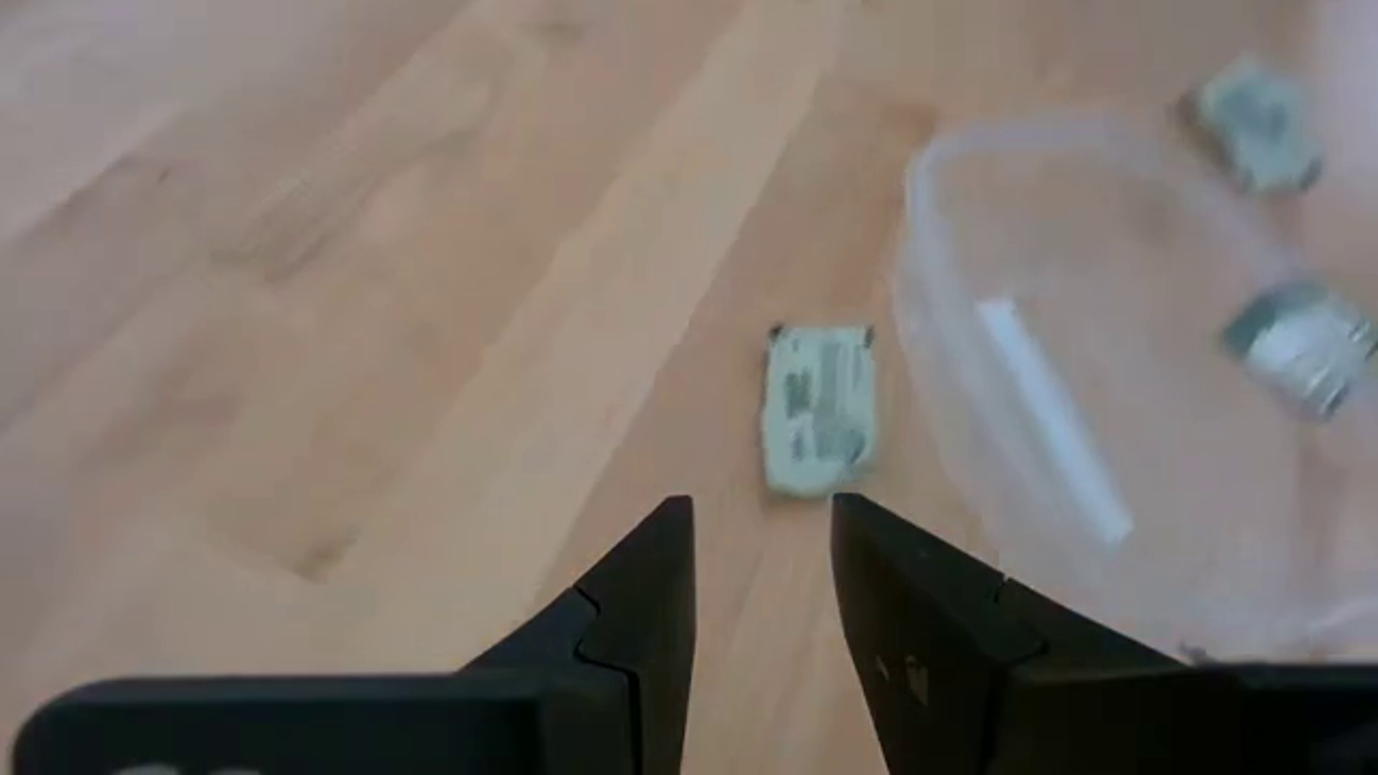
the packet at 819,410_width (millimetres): 33
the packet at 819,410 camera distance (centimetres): 20.2
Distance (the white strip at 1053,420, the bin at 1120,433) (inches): 0.9
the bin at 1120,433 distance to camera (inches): 8.2
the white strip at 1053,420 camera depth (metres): 0.207
